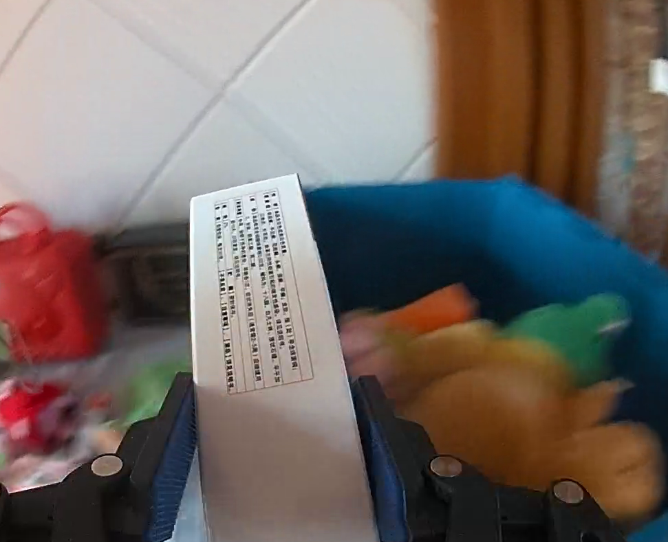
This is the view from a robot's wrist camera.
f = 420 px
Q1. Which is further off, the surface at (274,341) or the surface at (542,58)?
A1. The surface at (542,58) is deeper.

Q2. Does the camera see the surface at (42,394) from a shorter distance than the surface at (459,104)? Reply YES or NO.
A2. YES

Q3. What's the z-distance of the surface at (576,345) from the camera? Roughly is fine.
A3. About 0.28 m from the camera.

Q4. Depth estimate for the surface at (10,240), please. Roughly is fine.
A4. The camera is 0.59 m from the surface at (10,240).

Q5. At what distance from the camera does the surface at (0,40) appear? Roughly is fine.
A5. Roughly 0.55 m from the viewpoint.

